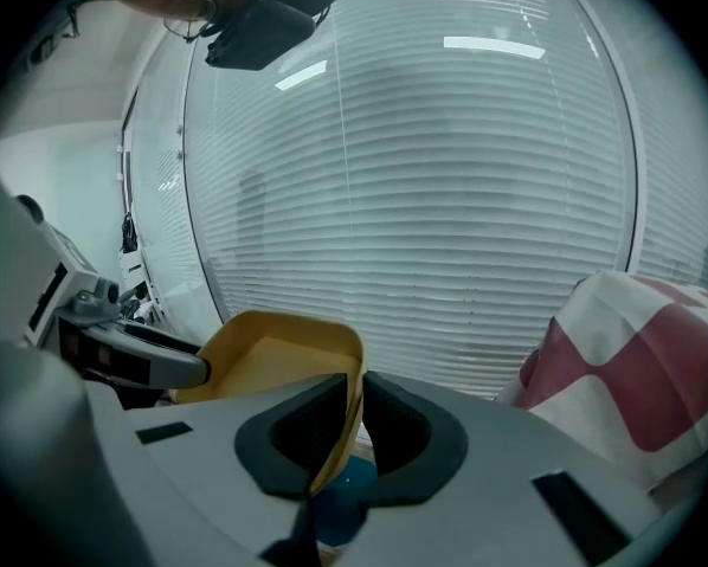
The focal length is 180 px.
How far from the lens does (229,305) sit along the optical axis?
0.572 m

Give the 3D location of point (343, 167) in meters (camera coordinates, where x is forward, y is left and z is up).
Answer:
(0.271, 0.018, 0.196)

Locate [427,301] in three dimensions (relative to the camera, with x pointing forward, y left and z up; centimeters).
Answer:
(30.7, -13.3, -3.2)

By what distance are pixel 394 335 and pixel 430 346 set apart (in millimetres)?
77

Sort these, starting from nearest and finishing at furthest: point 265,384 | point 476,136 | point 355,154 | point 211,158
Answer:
1. point 265,384
2. point 476,136
3. point 355,154
4. point 211,158

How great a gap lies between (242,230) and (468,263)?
508mm

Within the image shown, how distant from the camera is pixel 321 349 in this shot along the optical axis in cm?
15.5

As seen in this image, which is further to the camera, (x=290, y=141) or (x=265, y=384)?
(x=290, y=141)

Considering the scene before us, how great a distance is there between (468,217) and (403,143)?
14.9 centimetres

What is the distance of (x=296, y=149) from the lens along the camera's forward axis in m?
0.278

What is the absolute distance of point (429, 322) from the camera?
0.320 m

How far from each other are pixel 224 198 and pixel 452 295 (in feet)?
1.887

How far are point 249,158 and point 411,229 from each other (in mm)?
376

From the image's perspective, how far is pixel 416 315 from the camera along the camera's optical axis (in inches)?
12.84

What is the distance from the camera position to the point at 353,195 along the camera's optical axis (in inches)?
11.23

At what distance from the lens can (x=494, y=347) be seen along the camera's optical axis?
0.938ft

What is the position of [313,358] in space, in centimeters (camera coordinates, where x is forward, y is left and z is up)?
(15.4, 3.7, -6.8)

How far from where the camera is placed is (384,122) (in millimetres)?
218

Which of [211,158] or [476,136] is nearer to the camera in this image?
[476,136]

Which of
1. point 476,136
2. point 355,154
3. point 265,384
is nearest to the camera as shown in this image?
point 265,384

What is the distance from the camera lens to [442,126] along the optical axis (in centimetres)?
19.3

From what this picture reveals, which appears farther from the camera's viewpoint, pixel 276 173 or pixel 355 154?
pixel 276 173

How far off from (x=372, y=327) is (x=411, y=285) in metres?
0.127
